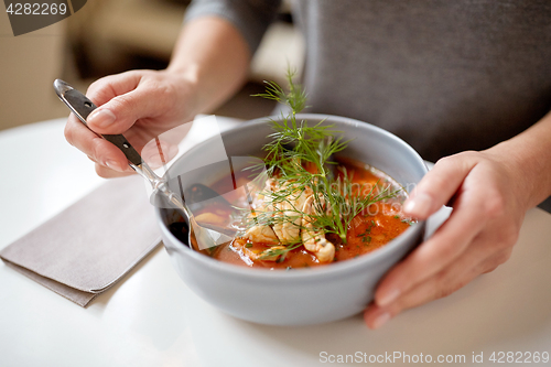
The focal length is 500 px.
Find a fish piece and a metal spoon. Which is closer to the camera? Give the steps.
Fish piece: pixel (315, 235), depth ~ 33.3 cm
Metal spoon: pixel (147, 172), depth ~ 38.2 cm
Depths: 33.3 < 38.2
Closer: fish piece
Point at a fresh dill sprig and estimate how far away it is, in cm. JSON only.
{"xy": [306, 172], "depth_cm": 37.5}
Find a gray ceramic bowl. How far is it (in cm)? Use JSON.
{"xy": [299, 282], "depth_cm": 27.4}
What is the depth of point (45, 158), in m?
0.509
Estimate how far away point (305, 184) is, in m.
0.367
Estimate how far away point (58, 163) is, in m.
0.502
